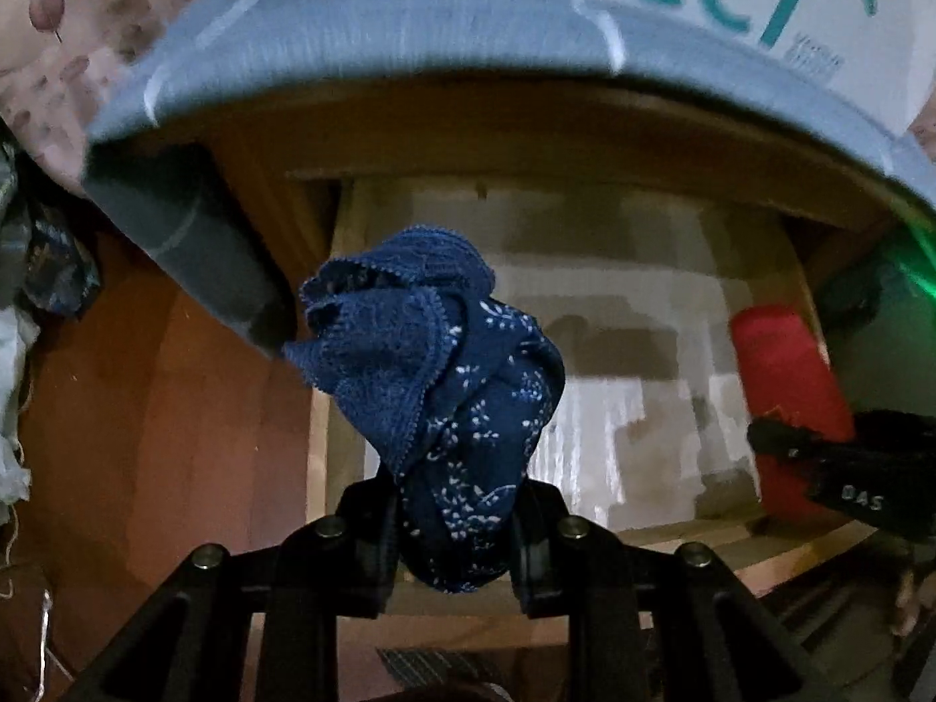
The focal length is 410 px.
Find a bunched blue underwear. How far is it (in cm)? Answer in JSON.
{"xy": [451, 391], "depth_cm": 8.3}
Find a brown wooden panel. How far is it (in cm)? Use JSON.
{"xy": [176, 411], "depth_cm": 52.5}
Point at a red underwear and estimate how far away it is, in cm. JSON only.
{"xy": [785, 385], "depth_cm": 16.5}
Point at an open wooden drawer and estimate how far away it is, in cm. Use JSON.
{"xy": [645, 358], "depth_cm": 28.7}
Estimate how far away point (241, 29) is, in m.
0.087
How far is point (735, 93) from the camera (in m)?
0.077
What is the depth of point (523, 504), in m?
0.086
